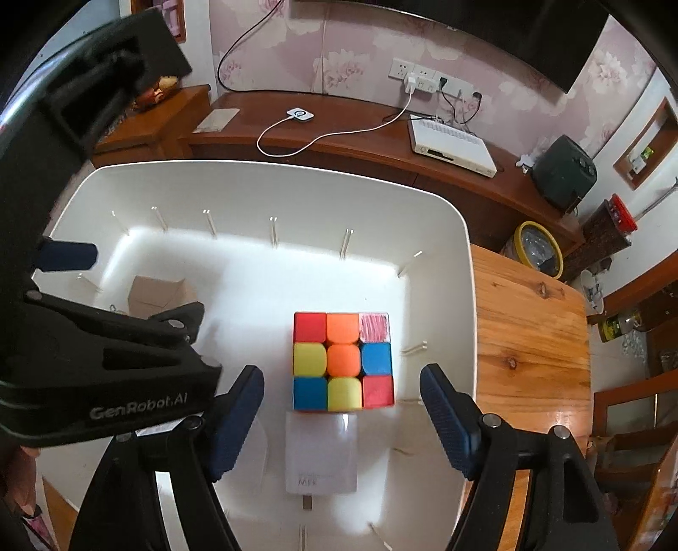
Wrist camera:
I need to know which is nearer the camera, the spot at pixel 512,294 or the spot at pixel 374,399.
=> The spot at pixel 374,399.
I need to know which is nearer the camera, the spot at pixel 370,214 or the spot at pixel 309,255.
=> The spot at pixel 370,214.
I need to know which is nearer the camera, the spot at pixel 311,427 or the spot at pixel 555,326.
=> The spot at pixel 311,427.
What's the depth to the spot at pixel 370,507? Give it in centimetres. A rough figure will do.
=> 15 centimeters.
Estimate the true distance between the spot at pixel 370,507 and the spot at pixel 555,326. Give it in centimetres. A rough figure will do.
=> 27 centimeters.
